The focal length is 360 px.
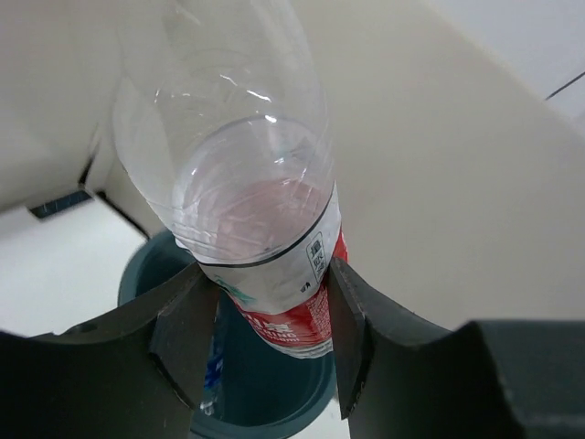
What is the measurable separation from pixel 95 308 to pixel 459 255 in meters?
0.534

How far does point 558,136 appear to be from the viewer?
404mm

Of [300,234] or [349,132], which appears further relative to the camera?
[349,132]

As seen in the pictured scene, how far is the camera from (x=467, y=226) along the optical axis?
491 millimetres

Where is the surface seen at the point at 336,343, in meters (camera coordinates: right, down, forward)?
(0.016, 0.038, 0.112)

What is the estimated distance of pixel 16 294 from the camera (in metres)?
0.474

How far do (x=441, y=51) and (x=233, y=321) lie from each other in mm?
426

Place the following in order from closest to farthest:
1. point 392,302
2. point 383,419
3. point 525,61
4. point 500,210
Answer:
point 383,419 → point 392,302 → point 525,61 → point 500,210

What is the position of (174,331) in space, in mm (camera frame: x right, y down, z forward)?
(-28, 27, 88)

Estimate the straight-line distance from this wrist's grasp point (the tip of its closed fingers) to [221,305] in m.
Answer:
0.343

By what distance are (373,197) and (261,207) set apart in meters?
0.455

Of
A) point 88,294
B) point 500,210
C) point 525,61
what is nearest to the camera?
point 525,61

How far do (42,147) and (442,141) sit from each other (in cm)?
56.2

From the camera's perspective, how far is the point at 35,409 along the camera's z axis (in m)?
0.046

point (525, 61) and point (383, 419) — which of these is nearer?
point (383, 419)

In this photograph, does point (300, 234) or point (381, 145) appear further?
point (381, 145)

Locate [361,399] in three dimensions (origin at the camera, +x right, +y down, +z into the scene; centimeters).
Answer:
(1.6, 3.8, 7.7)

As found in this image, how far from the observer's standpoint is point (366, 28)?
1.468ft

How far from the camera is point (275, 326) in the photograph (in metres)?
0.143

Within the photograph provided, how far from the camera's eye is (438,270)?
1.766ft

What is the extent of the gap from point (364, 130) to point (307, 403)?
1.165 ft

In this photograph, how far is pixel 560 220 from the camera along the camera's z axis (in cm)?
43.5

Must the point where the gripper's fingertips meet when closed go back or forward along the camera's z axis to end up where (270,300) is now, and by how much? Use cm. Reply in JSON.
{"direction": "back", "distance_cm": 2.4}

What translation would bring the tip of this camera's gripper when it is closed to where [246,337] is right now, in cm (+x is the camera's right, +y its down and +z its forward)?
(-4.7, 13.4, 32.6)

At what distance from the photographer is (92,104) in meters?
0.536

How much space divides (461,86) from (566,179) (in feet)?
0.537

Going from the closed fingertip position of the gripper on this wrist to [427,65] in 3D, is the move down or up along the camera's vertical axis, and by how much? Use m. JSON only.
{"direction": "up", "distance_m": 0.210}
